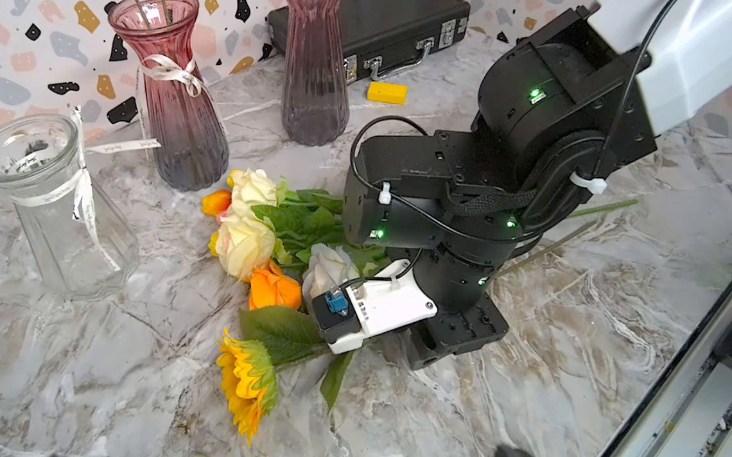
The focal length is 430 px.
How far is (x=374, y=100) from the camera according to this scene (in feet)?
2.323

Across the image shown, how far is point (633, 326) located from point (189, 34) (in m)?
0.540

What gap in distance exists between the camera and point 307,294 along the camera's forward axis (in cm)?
42.0

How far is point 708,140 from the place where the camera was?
70.4 cm

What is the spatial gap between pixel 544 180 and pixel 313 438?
27.9 centimetres

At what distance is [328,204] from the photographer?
483 millimetres

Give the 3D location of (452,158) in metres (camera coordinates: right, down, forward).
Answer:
(0.050, -0.040, 0.284)

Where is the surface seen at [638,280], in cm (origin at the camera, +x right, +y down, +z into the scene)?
(28.8, 5.3, 53.8)

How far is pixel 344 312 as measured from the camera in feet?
1.116

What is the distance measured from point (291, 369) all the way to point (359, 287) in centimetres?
12.8

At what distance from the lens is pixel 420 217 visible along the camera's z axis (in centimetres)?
28.3

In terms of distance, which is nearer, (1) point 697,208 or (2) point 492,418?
(2) point 492,418

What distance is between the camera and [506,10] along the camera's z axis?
90.2cm

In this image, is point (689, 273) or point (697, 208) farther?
point (697, 208)

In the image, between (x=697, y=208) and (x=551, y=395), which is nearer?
(x=551, y=395)

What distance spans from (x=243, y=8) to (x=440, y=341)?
661 mm

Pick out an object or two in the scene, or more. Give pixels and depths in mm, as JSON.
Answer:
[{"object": "sunflower", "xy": [248, 383], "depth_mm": 341}, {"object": "roses", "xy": [248, 236], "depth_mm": 423}]

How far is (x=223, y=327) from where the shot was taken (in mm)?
442
